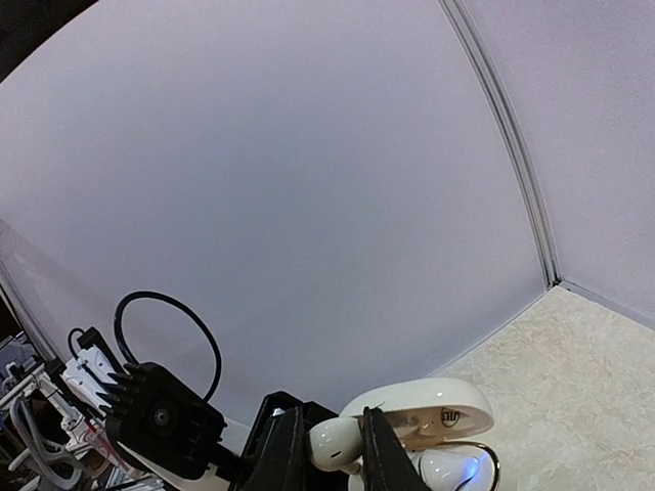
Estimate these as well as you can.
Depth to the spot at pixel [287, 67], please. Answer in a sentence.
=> From the viewpoint of this photo, the spot at pixel [287, 67] is 523 millimetres away.
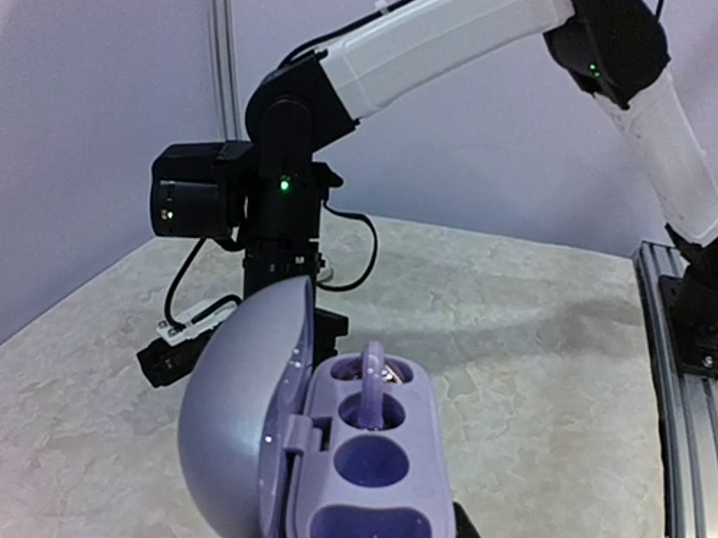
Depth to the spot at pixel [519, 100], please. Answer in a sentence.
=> From the viewpoint of this photo, the spot at pixel [519, 100] is 663 millimetres away.
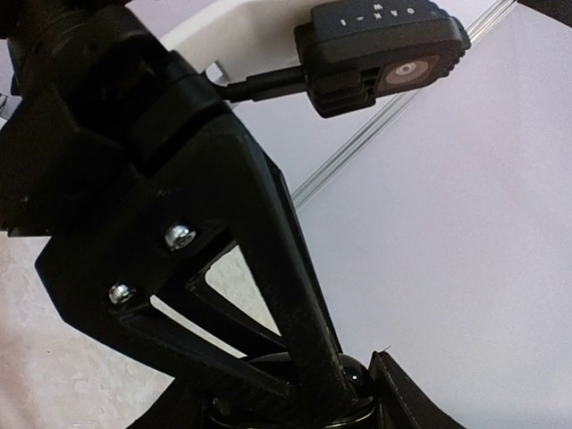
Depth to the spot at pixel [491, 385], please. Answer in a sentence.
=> From the viewpoint of this photo, the spot at pixel [491, 385] is 394 millimetres away.
